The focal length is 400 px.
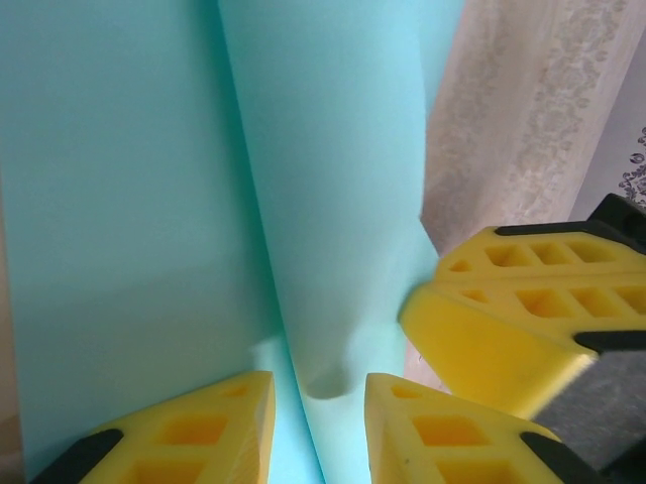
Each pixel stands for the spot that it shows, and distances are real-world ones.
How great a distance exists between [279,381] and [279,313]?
2.1 centimetres

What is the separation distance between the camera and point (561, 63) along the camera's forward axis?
0.21 meters

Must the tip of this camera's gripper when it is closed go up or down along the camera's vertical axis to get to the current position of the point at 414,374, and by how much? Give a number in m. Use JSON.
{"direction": "down", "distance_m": 0.031}

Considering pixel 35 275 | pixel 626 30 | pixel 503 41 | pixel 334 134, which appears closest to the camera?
pixel 35 275

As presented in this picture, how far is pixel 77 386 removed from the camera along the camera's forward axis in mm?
60

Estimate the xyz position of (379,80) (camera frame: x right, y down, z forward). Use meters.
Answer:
(0.011, -0.029, 0.070)

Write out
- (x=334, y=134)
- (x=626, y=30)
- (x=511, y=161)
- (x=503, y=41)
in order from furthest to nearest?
(x=626, y=30)
(x=511, y=161)
(x=503, y=41)
(x=334, y=134)

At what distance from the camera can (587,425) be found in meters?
0.08

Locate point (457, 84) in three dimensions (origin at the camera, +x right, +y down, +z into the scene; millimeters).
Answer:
(44, -51, 124)

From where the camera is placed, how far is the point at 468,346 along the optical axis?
0.08 metres

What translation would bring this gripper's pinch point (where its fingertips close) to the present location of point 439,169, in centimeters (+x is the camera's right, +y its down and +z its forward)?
(4.2, -6.0, 4.3)

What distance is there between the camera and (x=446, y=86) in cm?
11.8

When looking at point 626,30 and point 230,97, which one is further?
point 626,30

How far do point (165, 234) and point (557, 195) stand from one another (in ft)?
1.33

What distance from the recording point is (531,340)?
72mm

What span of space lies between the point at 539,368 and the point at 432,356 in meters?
0.02

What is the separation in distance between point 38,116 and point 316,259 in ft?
0.17

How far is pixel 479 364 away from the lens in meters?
0.08

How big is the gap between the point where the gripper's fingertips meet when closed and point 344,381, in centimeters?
0.8

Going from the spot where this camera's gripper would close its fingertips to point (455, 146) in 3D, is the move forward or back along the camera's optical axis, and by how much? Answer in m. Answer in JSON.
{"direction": "forward", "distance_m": 0.047}

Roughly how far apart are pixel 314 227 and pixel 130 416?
1.85 inches

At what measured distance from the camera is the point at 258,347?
3.55 inches

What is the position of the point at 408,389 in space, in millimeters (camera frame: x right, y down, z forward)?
(19, 29, 80)

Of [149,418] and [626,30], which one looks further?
[626,30]

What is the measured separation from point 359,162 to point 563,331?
0.162 ft

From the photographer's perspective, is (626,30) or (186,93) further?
(626,30)

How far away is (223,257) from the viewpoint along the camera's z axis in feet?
0.24
